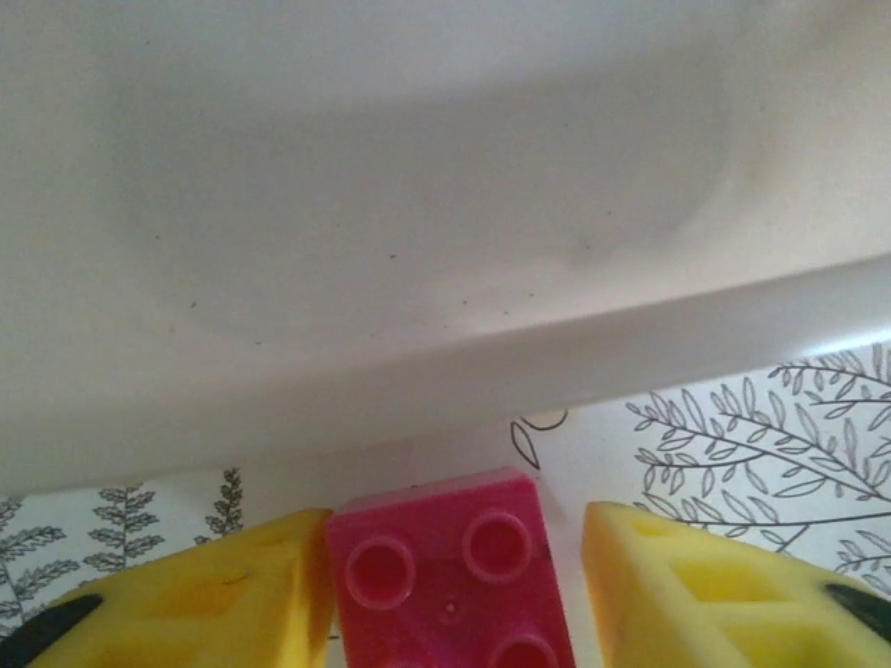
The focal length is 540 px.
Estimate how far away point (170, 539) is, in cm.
9.5
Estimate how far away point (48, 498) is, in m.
0.096
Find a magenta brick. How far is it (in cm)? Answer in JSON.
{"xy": [448, 576], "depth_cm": 7.6}
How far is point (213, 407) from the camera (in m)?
0.099
